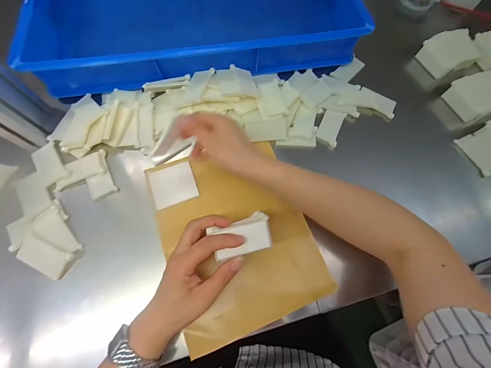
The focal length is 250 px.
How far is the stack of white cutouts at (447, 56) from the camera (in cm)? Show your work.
Edge pixels: (415, 58), (469, 32)
True size ≈ 12.7 cm
Apparent size = √((469 - 415)² + (58 - 32)²) = 60 px
Depth = focal length · true size / apparent size = 250 · 12.7 / 60 = 52.9 cm
